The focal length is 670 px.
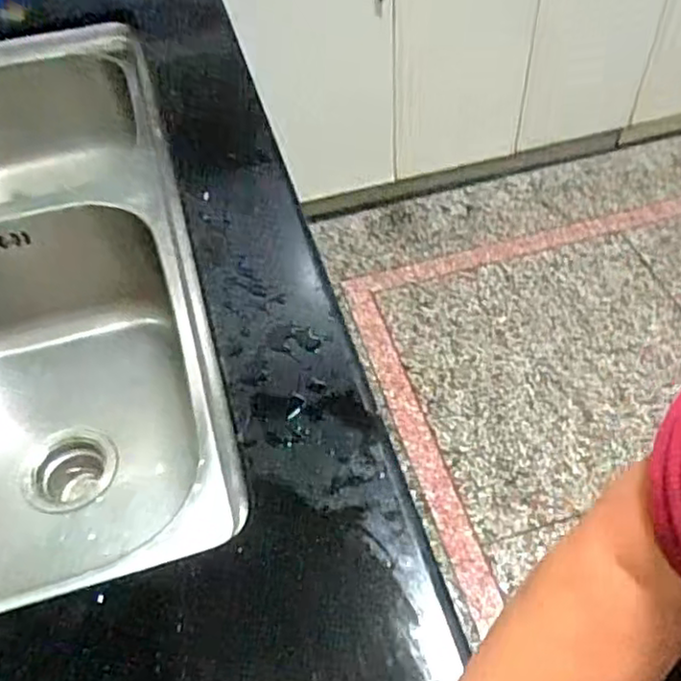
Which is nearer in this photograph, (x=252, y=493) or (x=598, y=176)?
(x=252, y=493)

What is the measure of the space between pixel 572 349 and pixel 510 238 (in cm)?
38.7

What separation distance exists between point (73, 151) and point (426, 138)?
3.228ft

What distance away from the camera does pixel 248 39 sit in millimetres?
1509

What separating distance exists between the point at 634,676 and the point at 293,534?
0.262 meters

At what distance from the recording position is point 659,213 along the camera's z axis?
176.1 centimetres

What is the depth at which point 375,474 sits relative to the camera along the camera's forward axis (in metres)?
0.504

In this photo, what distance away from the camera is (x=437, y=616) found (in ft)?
1.420

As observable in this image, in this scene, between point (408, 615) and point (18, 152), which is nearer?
point (408, 615)

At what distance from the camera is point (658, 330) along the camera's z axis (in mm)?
1541

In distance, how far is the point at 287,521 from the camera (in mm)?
487

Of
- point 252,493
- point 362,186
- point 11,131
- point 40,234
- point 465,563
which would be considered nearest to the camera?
point 252,493

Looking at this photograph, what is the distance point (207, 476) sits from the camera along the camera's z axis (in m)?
0.561

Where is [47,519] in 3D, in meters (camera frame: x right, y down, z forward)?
(-0.318, 0.201, 0.732)

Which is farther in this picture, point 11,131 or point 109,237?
point 11,131

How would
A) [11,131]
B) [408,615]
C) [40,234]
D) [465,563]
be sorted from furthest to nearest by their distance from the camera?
[465,563], [11,131], [40,234], [408,615]

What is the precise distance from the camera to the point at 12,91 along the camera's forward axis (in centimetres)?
98.5

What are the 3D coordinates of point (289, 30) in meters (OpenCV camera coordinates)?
(-0.098, -0.638, 1.498)

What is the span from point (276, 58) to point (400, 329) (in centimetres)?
64.8

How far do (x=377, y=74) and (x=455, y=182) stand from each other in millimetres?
387

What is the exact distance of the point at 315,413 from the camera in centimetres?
55.1

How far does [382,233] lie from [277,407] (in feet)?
4.320

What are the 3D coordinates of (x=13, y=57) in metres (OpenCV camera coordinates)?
(-0.432, -0.370, 0.971)
